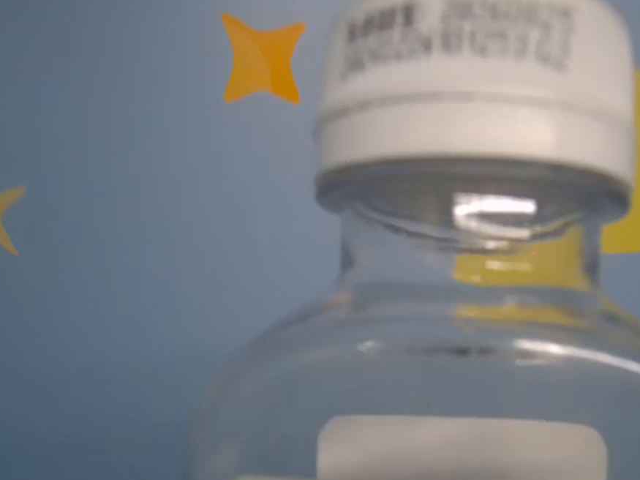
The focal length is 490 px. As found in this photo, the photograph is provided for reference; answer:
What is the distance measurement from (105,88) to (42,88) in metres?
0.035

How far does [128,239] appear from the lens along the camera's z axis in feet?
1.233

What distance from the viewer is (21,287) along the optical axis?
38.5 cm

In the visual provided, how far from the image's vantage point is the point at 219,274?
0.374 metres

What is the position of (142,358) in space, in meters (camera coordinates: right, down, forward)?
(-0.121, 0.082, 0.386)

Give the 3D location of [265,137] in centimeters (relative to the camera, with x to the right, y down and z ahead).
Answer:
(-3.0, -5.8, 35.8)

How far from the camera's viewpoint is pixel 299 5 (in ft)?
1.131

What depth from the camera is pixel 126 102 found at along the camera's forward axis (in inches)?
14.31

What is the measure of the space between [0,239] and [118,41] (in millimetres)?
140

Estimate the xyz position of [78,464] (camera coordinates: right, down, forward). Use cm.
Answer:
(-17.4, 15.8, 39.9)

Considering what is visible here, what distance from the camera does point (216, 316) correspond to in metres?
0.378

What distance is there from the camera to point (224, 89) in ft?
1.169

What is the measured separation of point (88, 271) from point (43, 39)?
0.418ft

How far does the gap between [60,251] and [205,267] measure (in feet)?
0.289

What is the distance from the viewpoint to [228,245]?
37.1 centimetres

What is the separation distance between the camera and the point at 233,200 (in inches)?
14.41
